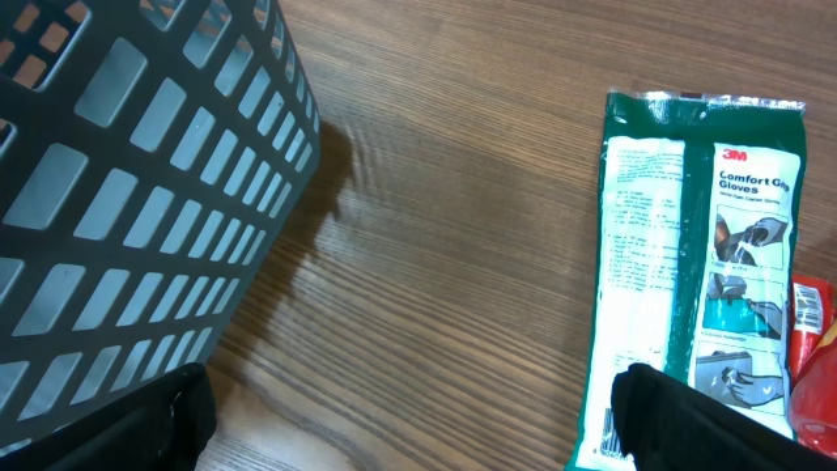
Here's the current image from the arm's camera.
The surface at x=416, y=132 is 0.0 in above the work surface.
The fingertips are 8.7 in off the work surface.
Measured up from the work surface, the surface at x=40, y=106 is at 8.9 in.
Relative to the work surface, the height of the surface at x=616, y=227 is 0.6 in.
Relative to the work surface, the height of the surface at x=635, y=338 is 0.8 in.
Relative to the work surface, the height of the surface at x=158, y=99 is 7.6 in.
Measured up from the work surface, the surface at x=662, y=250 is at 0.8 in.
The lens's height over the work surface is 12.7 in.
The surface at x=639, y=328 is 0.8 in above the work surface.
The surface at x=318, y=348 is 0.0 in above the work surface.
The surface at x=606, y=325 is 0.8 in above the work surface.
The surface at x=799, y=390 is 0.7 in above the work surface.
